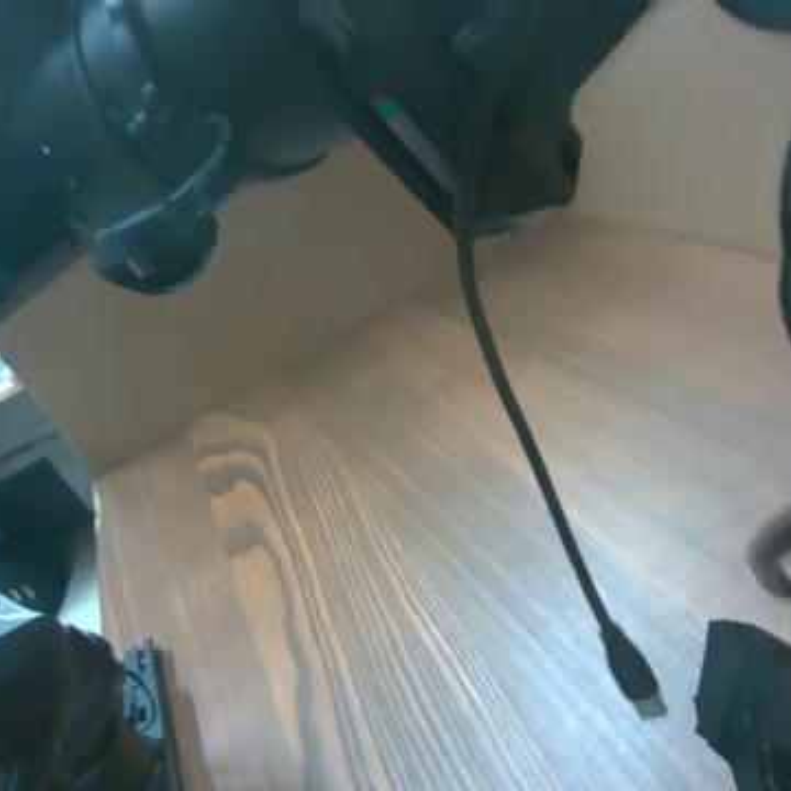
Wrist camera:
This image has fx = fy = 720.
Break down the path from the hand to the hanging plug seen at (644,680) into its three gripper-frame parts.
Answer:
Relative to the jaws and in their own frame, the hanging plug seen at (644,680) is 15.5 cm to the right, 28.0 cm down and 26.3 cm forward.
